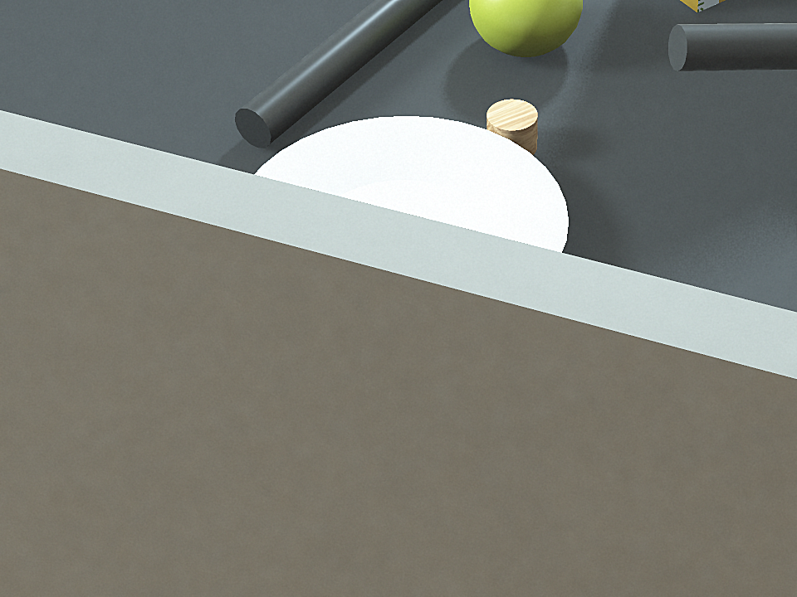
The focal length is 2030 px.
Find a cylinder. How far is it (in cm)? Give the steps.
Position in the image: (515, 123)
Opposite edges: (490, 106), (536, 132)
Size in pixels = sqrt((536 - 490)^2 + (132 - 106)^2) = 53 px
Physical size ≈ 2.9 cm
Depth = focal length * physical size / size in pixels = 2030 * 2.9 / 53 = 111.1 cm
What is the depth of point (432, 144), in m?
1.069
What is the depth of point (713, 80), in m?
1.122
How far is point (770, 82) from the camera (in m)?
1.119
